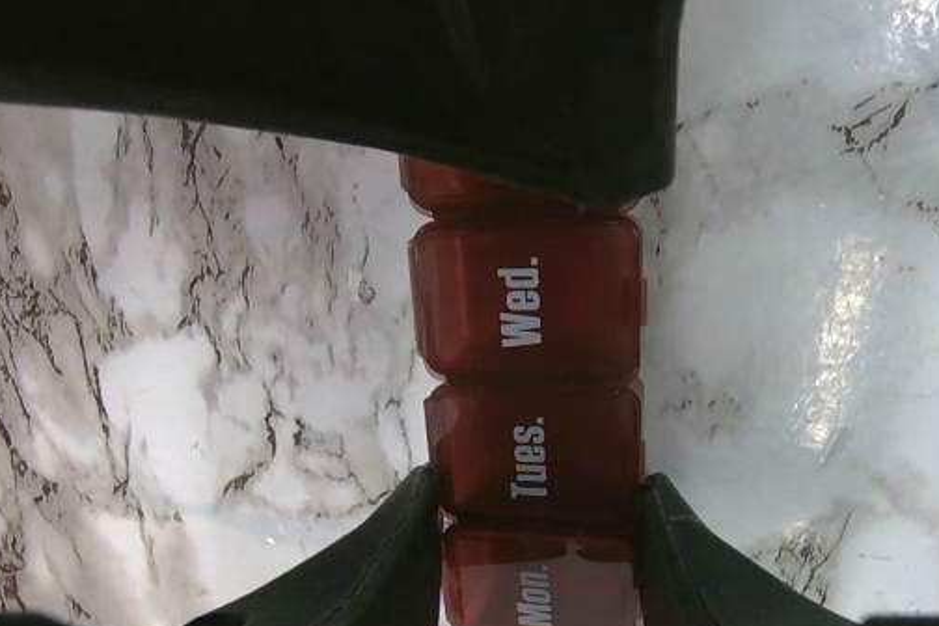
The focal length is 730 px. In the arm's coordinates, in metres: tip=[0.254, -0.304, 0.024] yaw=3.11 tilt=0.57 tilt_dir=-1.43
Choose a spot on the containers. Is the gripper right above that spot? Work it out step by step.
Containers: at (531, 302)
Where the gripper would land: (547, 486)
Error right in the picture ≈ 0.001 m
Error up in the picture ≈ 0.041 m
Picture right, in the arm's axes = (cos(yaw), sin(yaw)) = (cos(3.11), sin(3.11)) = (-1.000, 0.032)
Picture up, in the arm's axes = (-sin(yaw), cos(yaw)) = (-0.032, -1.000)
Move = error right × picture right + error up × picture up = 0.001 × (-1.000, 0.032) + 0.041 × (-0.032, -1.000) = (-0.002, -0.041) m
Goal = tip + move = (0.254, -0.304) + (-0.002, -0.041) = (0.252, -0.345) m
Length of the move = √((-0.002)² + (-0.041)²) = 0.041 m
Lined up (within 0.02 m)? 0.041 ≥ 0.02, so no
